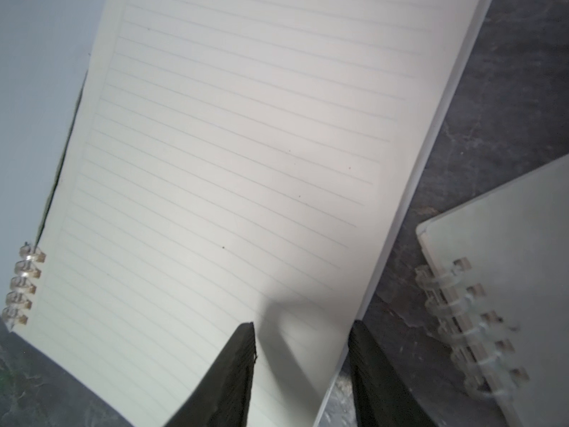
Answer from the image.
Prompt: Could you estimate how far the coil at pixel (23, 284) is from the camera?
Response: 17 cm.

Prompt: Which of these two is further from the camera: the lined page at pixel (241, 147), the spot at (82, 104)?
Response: The spot at (82, 104).

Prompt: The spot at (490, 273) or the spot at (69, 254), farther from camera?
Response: The spot at (69, 254).

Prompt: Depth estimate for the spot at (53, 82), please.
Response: 16 cm.

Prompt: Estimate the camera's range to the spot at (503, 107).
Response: 8 cm.

